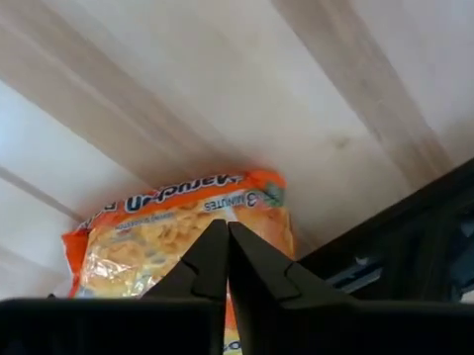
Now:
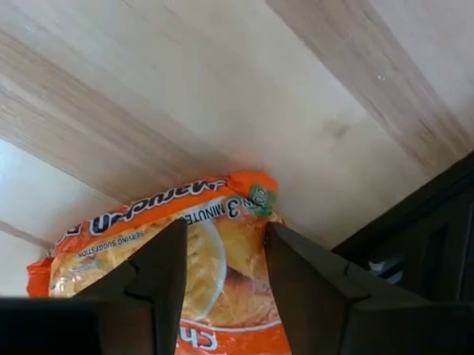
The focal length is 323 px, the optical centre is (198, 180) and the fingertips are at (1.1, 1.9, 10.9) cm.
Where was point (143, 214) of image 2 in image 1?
[174, 198]
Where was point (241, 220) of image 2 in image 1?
[258, 209]
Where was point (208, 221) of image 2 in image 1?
[229, 208]
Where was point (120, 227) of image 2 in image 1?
[152, 208]
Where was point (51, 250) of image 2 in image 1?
[88, 222]
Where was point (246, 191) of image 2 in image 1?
[263, 186]
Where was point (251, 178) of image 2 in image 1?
[267, 176]
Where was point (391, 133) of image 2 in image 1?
[385, 149]
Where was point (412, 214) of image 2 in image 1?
[395, 219]
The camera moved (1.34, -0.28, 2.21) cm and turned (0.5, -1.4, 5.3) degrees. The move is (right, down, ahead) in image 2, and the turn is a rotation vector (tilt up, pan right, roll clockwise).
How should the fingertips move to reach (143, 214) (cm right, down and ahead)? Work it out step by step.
Same point in image 1: (174, 198)
Lens distortion: small
Corrected for the turn = (174, 198) rotated by (-0.5, 1.4, -5.3) degrees = (184, 203)
Parallax in x = 184 - 143 = 41 px
Pixels from centre = 184 - 198 = -14 px
Depth = (focal length · move right - pixels from centre · move ahead) / parallax = (323 · 1.34 - (-14) · 2.21) / 41 = (432.82 - (-30.94)) / 41 = 463.76 / 41 = 11.3 cm
Right of the camera = (x - centre x) · depth / focal length = (143 - 198) · 11.3 / 323 = -1.9 cm
Down from the camera = (y - centre y) · depth / focal length = (214 - 180) · 11.3 / 323 = 1.2 cm
From the fingertips = (right, down, depth) - fingertips = (-1.9, 1.2, 11.3) - (1.1, 1.9, 10.9) = (-3.0, -0.7, 0.4) cm
Between the fingers? maybe
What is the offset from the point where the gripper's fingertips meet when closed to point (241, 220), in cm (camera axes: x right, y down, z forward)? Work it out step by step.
Same point in image 1: (258, 209)
Lens distortion: small
Corrected for the turn = (258, 209) rotated by (-0.5, 1.4, -5.3) degrees = (269, 206)
Parallax in x = 269 - 241 = 28 px
Pixels from centre = 269 - 198 = 71 px
Depth = (focal length · move right - pixels from centre · move ahead) / parallax = (323 · 1.34 - 71 · 2.21) / 28 = (432.82 - 156.91) / 28 = 275.91 / 28 = 9.9 cm
Right of the camera = (x - centre x) · depth / focal length = (241 - 198) · 9.9 / 323 = 1.3 cm
Down from the camera = (y - centre y) · depth / focal length = (220 - 180) · 9.9 / 323 = 1.2 cm
From the fingertips = (right, down, depth) - fingertips = (1.3, 1.2, 9.9) - (1.1, 1.9, 10.9) = (0.2, -0.7, -1.0) cm
Between the fingers? yes
